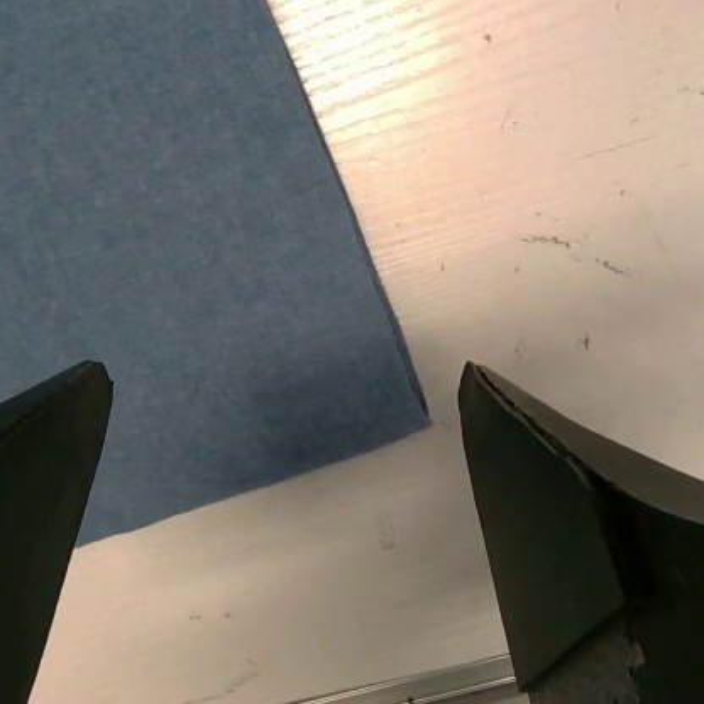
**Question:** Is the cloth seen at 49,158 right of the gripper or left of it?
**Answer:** left

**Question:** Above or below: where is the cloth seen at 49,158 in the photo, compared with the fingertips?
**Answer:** above

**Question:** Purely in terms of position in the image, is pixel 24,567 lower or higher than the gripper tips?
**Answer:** lower

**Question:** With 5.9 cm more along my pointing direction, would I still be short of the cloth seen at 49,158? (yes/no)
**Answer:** yes

